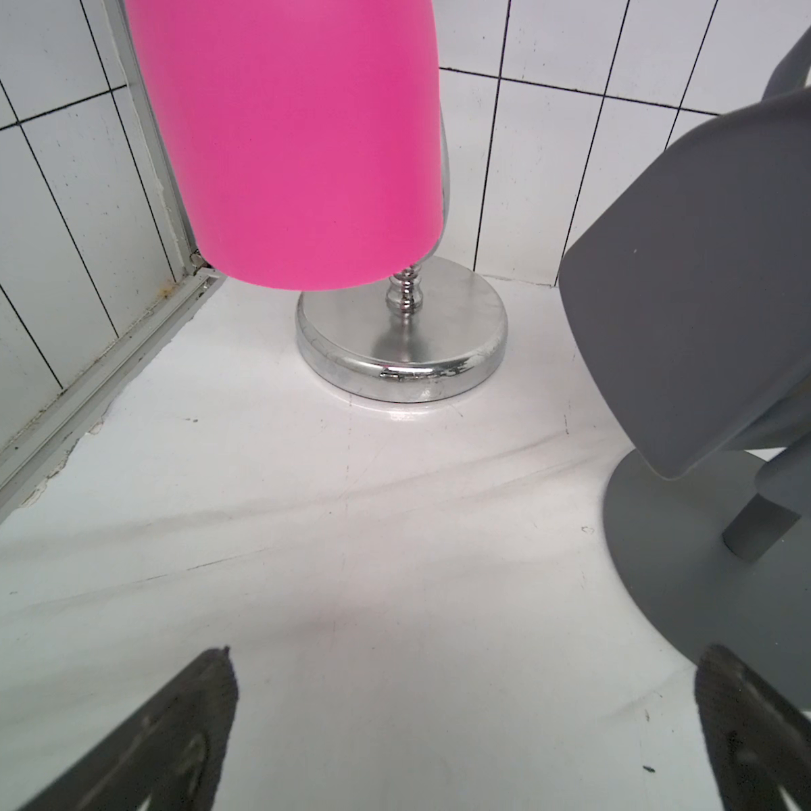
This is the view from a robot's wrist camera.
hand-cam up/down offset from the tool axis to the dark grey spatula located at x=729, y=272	6.1 cm up
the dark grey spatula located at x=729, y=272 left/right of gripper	Right
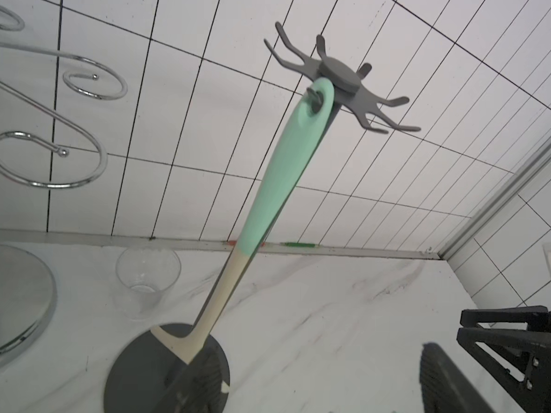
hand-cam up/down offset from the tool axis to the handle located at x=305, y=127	3.7 cm up
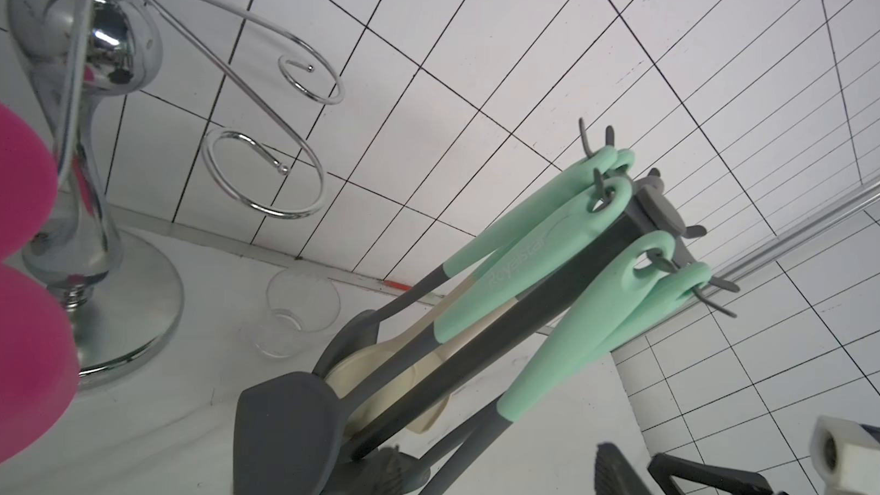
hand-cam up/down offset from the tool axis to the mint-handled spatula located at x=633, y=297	0.6 cm up
